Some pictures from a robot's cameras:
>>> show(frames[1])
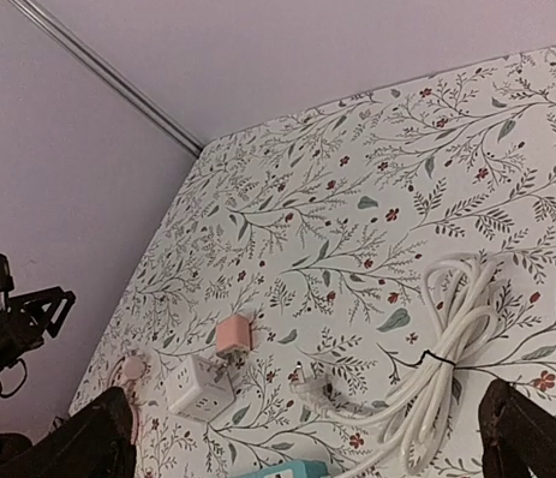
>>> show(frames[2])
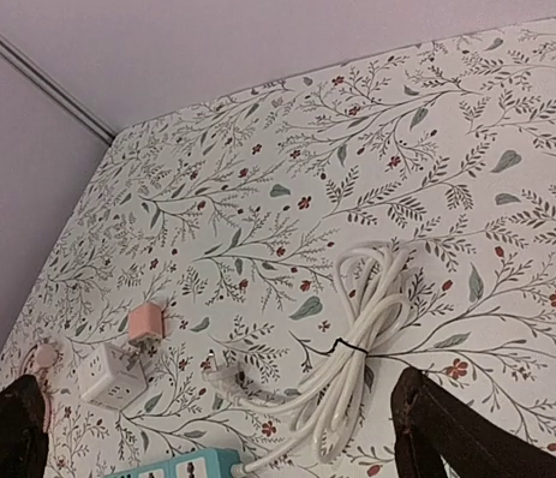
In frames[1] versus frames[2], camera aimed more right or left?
left
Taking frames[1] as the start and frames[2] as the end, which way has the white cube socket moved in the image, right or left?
left
